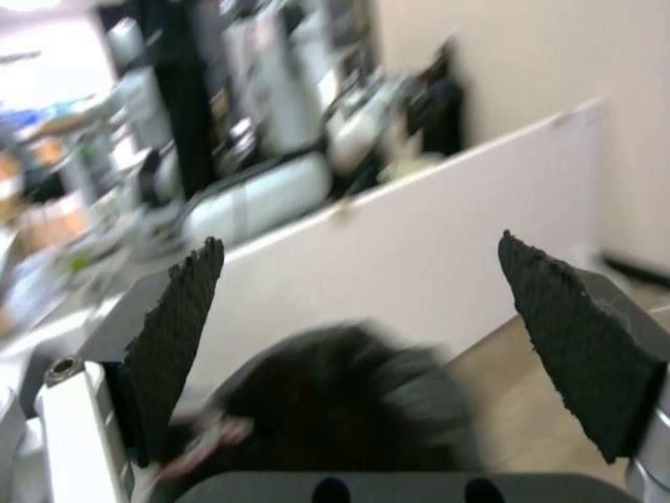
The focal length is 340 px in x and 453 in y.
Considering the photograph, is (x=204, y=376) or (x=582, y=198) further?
(x=582, y=198)

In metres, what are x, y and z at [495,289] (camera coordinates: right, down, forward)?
(0.451, 0.080, 0.962)

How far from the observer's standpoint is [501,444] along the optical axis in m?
0.738

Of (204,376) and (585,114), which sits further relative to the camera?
(585,114)

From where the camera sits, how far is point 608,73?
0.940 meters

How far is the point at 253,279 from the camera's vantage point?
2.120 ft

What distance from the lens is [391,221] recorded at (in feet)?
2.508

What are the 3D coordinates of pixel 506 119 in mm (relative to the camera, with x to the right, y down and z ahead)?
(631, -368, 1256)

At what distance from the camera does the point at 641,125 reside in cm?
90.7

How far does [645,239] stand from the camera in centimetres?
96.4

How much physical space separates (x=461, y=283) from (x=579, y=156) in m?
0.523

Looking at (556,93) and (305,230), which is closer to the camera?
(305,230)

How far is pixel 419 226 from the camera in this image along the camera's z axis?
80.4 centimetres

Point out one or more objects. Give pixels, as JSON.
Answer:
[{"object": "bin", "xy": [335, 411]}]

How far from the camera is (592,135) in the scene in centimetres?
101.2

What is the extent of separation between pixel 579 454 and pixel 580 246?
62.1 centimetres

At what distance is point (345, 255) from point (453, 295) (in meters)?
0.338

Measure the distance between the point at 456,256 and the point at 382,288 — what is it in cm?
22.6
